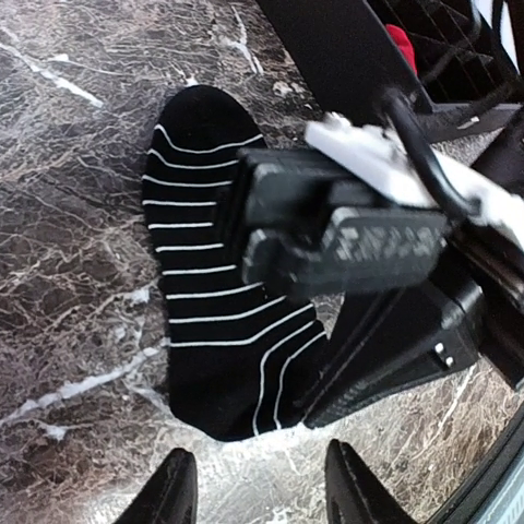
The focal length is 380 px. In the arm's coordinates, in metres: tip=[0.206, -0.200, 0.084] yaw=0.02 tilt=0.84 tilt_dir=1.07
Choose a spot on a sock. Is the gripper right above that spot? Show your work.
Sock: pixel (241, 346)
Going straight down, the gripper lands at: (174, 423)
Error right in the picture ≈ 0.033 m
Error up in the picture ≈ 0.036 m
Picture right, in the arm's axes = (cos(yaw), sin(yaw)) = (cos(0.02), sin(0.02)) = (1.000, 0.020)
Picture up, in the arm's axes = (-sin(yaw), cos(yaw)) = (-0.020, 1.000)
Move = error right × picture right + error up × picture up = 0.033 × (1.000, 0.020) + 0.036 × (-0.020, 1.000) = (0.032, 0.037) m
New position = tip + move = (0.206, -0.200) + (0.032, 0.037) = (0.238, -0.163) m
Distance to move = √(0.032² + 0.037²) = 0.049 m
Lined up (within 0.02 m)? 0.049 ≥ 0.02, so no
